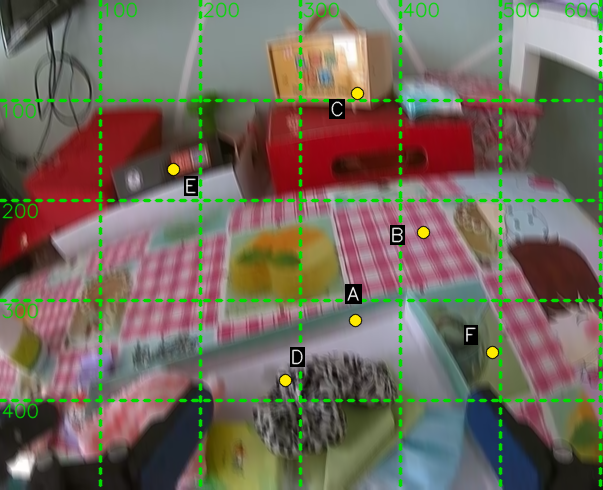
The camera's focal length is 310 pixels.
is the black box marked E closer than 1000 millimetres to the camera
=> Yes.
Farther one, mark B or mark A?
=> Mark B is further away.
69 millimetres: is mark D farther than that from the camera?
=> Yes.
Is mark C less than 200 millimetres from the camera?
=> No.
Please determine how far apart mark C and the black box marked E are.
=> I get 306 millimetres.
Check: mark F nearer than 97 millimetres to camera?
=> No.
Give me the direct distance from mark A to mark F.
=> roughly 111 millimetres
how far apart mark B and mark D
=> 207 millimetres
